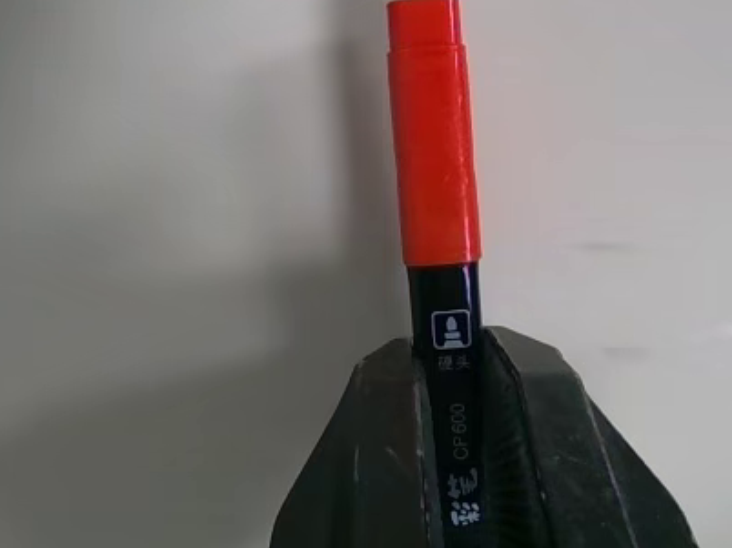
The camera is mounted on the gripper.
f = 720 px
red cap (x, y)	<436, 126>
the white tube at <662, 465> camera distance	not in view
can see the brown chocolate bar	0
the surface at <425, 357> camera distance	4 inches
